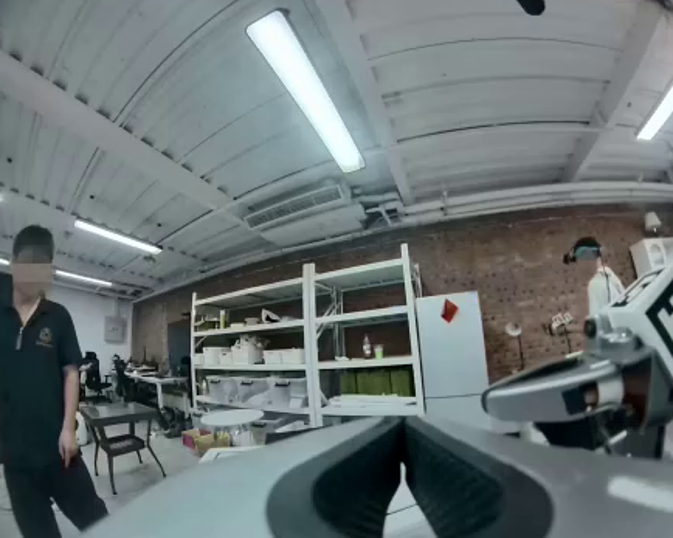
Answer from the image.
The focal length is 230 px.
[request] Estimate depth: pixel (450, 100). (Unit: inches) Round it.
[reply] I'd estimate 62 in.
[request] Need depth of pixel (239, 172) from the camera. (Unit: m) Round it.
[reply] Roughly 2.47 m.
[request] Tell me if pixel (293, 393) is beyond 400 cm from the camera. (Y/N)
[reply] N
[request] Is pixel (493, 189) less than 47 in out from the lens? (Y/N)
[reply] N
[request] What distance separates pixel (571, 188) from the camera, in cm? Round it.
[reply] Roughly 166 cm from the viewpoint.
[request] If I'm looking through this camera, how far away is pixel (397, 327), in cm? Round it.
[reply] I'd estimate 246 cm.
